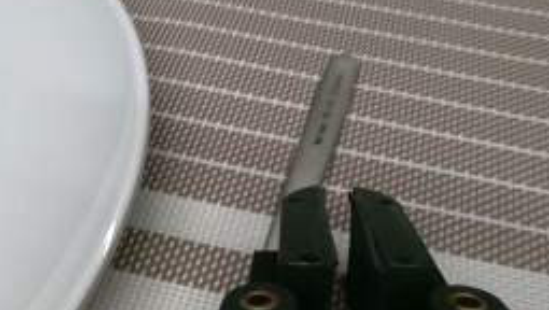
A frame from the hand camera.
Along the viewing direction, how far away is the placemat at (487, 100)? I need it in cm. 14.3 cm
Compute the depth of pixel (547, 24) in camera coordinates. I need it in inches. 6.4 in
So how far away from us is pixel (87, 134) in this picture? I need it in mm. 122 mm
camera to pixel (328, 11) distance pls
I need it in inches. 6.5 in
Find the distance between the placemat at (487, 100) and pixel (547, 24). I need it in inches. 1.8 in
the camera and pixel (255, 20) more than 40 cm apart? no
